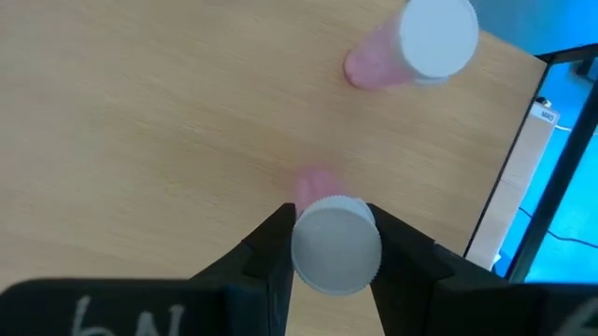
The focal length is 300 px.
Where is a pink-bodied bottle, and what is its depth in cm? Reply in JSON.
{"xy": [335, 245], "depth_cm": 8.3}
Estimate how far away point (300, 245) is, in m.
0.084
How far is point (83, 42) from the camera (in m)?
0.128
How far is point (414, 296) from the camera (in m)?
0.066
